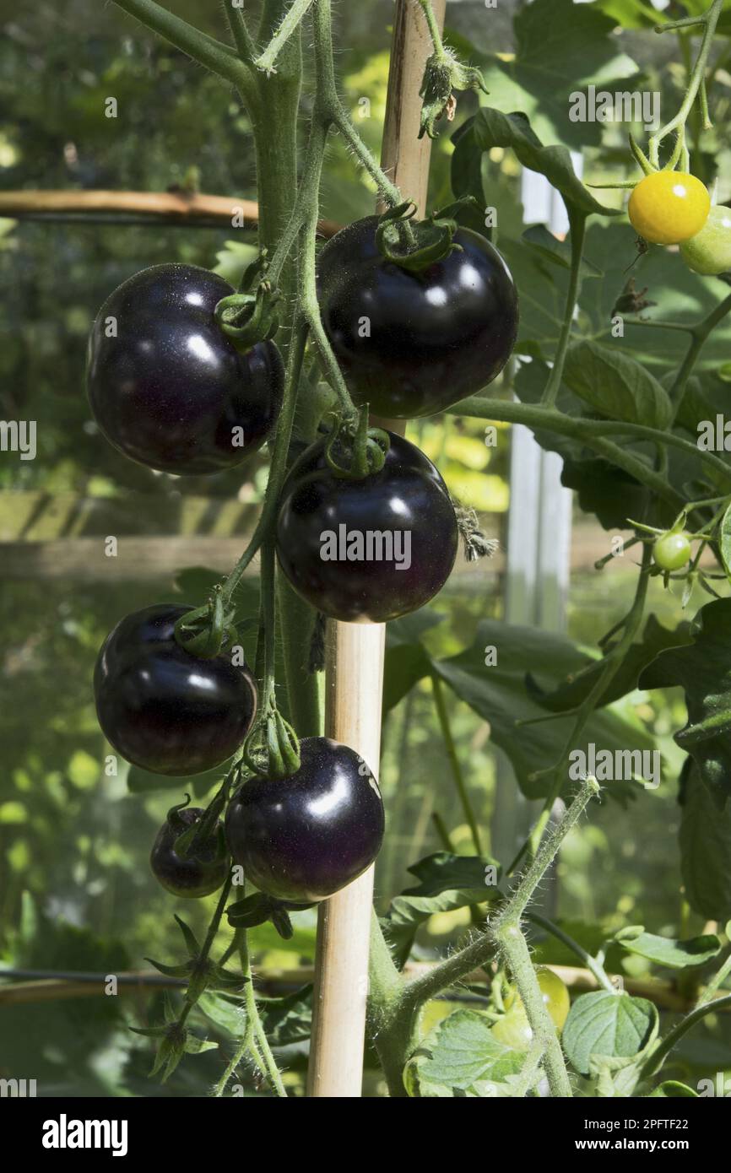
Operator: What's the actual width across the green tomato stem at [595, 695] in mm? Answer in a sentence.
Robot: In reality, the green tomato stem at [595, 695] is 4 millimetres wide.
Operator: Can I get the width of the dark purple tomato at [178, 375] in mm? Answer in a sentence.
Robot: The breadth of the dark purple tomato at [178, 375] is about 51 millimetres.
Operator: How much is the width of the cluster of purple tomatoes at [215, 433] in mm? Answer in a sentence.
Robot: Side to side, the width of the cluster of purple tomatoes at [215, 433] is about 88 millimetres.
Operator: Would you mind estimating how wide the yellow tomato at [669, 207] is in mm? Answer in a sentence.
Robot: To fit around the yellow tomato at [669, 207], the fingers should spread 22 millimetres.
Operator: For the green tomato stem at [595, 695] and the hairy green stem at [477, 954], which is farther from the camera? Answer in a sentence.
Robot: Seen from the camera, of the green tomato stem at [595, 695] and the hairy green stem at [477, 954] the further one is the green tomato stem.
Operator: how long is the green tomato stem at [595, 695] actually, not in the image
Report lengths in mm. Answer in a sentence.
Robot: The length of the green tomato stem at [595, 695] is about 105 millimetres.
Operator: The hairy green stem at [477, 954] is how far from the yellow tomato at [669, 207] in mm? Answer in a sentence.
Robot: Measured point to point, the yellow tomato at [669, 207] and the hairy green stem at [477, 954] are 210 millimetres apart.
